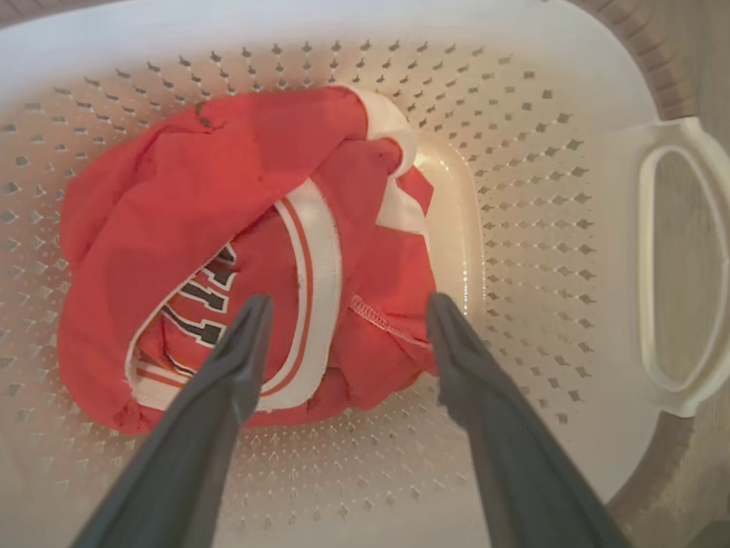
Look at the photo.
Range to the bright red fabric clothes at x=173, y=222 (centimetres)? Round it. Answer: 19 centimetres
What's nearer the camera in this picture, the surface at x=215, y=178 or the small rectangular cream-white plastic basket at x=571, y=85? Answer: the small rectangular cream-white plastic basket at x=571, y=85
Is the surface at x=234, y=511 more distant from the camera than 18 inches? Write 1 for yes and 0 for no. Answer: 0
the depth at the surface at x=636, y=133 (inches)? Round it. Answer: 6 inches
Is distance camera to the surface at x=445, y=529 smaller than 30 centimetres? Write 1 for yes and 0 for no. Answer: 1
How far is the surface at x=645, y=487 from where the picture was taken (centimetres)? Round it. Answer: 16 centimetres
